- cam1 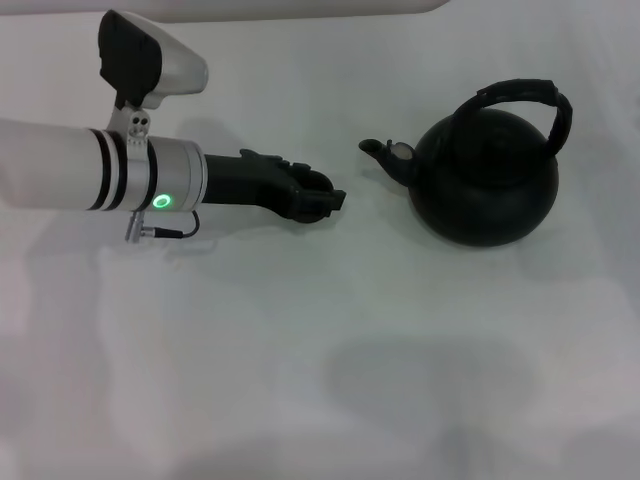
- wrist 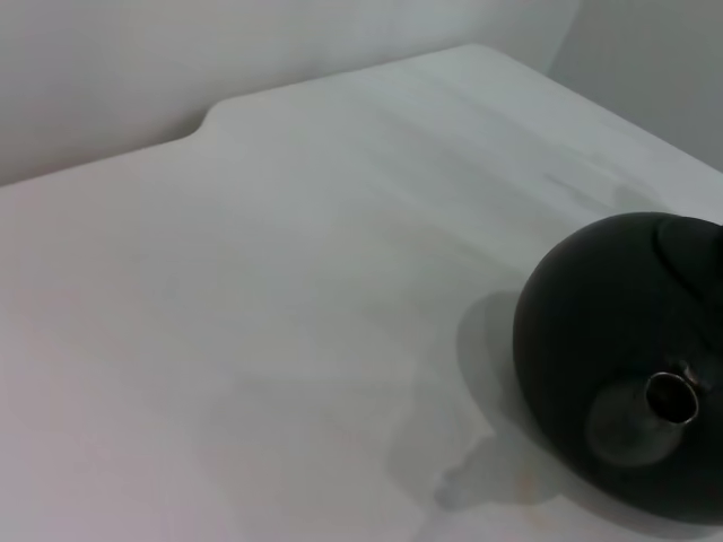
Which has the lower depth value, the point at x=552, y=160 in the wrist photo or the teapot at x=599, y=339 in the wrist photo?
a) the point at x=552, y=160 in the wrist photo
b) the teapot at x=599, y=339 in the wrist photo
b) the teapot at x=599, y=339 in the wrist photo
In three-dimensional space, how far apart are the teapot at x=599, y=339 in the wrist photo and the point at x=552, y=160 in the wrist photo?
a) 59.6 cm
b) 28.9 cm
b) 28.9 cm
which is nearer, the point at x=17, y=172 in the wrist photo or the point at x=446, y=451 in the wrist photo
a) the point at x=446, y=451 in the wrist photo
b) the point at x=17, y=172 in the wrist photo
a) the point at x=446, y=451 in the wrist photo
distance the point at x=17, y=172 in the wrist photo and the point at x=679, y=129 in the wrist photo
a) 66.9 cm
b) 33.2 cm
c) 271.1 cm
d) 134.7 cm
a) 66.9 cm
